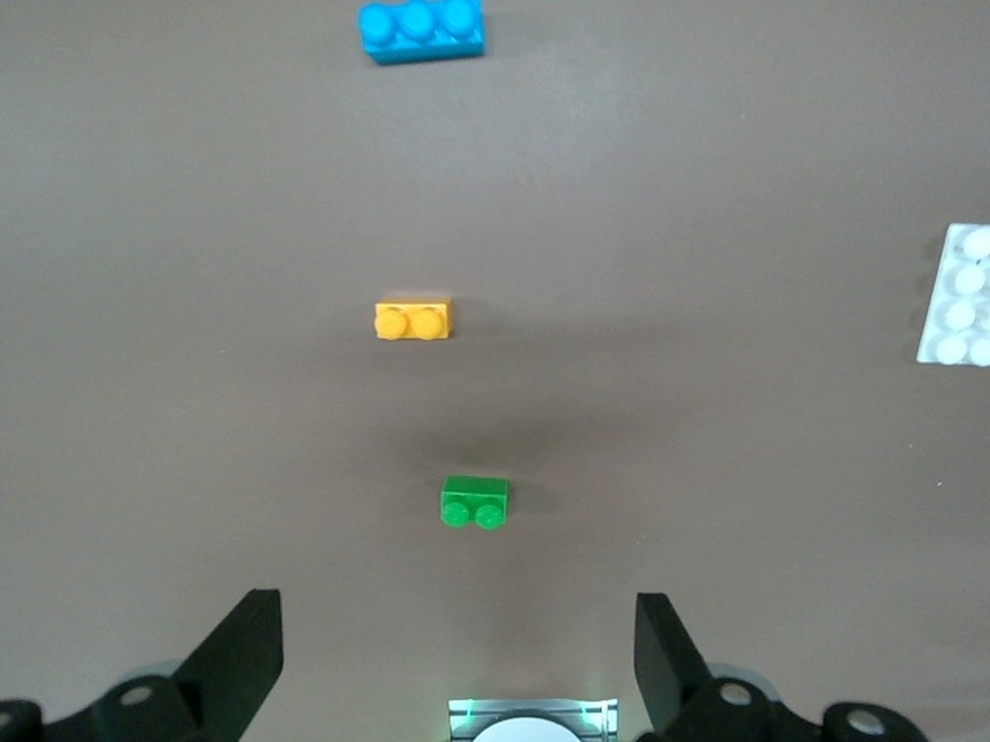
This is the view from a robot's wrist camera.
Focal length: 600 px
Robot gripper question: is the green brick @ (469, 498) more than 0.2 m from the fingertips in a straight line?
yes
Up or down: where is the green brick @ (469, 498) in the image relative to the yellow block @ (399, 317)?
down
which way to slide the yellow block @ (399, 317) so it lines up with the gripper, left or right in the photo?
right
